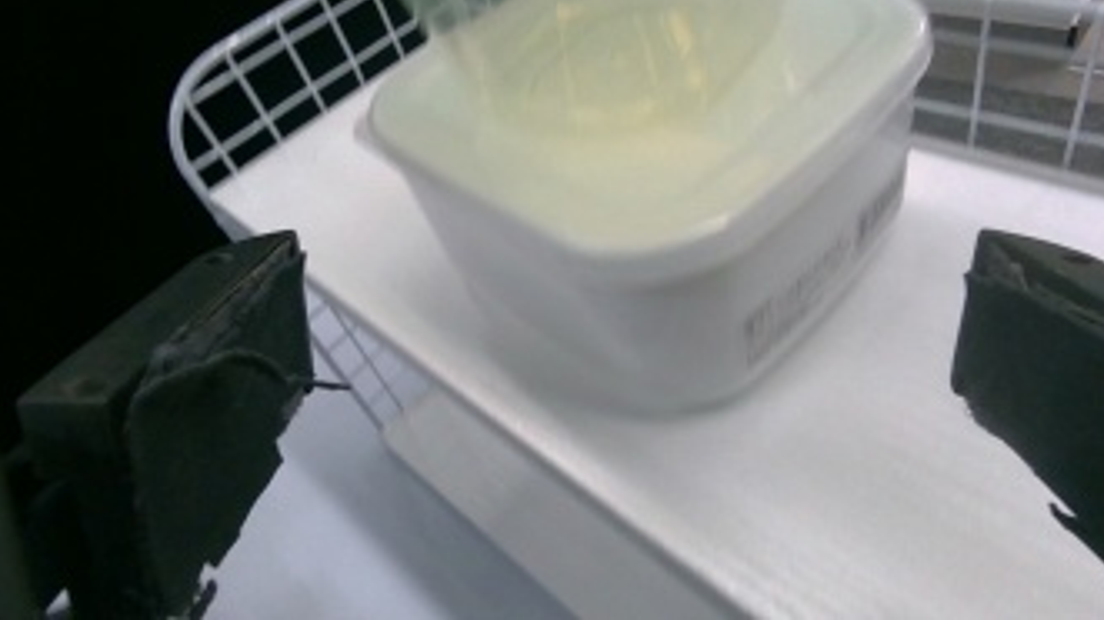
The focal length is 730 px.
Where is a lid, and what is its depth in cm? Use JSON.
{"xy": [655, 198], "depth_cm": 14.6}
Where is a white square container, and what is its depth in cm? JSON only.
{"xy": [662, 245], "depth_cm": 13.4}
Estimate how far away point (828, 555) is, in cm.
14.6
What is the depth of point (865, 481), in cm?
15.5
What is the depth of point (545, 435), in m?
0.183
